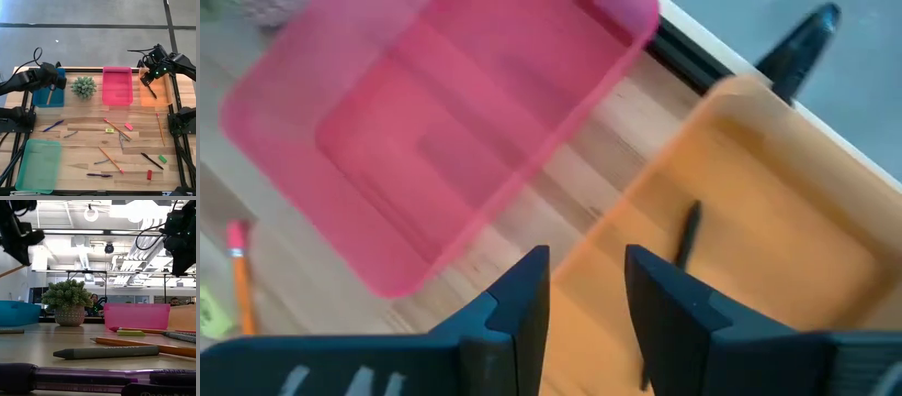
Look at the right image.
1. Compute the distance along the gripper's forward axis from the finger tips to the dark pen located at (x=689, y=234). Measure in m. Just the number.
0.149
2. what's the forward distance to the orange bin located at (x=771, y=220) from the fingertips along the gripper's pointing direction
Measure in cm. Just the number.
14.9
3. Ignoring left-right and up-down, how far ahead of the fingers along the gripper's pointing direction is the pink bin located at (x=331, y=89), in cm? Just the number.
21.8
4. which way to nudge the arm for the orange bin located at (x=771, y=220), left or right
right
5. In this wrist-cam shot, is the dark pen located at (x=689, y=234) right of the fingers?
Yes
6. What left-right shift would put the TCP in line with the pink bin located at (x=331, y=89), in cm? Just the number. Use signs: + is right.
-20.2
